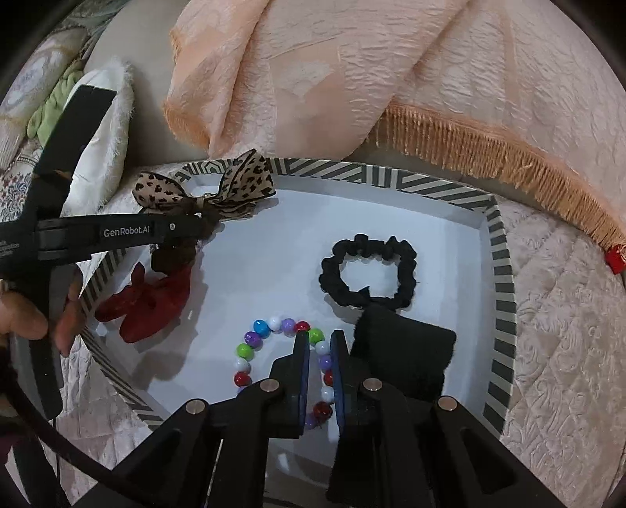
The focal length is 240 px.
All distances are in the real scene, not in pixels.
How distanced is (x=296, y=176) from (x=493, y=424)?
0.237m

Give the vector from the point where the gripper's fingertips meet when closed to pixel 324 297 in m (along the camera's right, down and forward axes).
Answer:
(0.006, -0.023, 0.029)

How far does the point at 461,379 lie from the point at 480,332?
0.032 metres

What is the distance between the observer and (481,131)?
14.6 cm

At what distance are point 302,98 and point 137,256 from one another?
9.64 inches

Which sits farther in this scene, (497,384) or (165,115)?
(165,115)

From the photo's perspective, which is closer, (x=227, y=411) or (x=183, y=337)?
(x=227, y=411)

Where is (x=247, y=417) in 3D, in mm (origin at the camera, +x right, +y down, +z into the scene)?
(-20, 42, 63)

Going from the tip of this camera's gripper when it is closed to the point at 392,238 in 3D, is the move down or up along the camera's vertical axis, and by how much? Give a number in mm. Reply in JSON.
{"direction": "up", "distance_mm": 63}

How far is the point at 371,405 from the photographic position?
7.1cm

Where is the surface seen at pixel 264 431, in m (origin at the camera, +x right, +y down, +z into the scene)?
(-0.015, 0.047, 0.061)

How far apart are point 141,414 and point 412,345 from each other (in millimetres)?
155

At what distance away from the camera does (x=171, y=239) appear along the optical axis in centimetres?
18.3

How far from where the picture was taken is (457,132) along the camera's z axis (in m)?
0.157

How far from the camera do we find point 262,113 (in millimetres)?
238

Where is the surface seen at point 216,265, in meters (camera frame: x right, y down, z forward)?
(-0.082, -0.010, 0.189)

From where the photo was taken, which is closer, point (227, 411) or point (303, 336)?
point (227, 411)

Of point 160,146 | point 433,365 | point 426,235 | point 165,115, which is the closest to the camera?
point 433,365

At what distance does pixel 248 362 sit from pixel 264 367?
1.1cm

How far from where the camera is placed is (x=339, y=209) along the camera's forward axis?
0.202m

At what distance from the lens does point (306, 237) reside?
0.621ft

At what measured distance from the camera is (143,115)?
326mm

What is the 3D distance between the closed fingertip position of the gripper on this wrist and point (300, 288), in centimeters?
4.7

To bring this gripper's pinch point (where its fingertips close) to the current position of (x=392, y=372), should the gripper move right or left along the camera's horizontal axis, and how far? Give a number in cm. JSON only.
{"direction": "right", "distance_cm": 3.3}

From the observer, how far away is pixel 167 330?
6.35 inches

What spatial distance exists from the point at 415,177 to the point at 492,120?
10.2 cm

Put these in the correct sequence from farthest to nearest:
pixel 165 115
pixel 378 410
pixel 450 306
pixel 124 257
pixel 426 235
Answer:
pixel 165 115 > pixel 124 257 > pixel 426 235 > pixel 450 306 > pixel 378 410
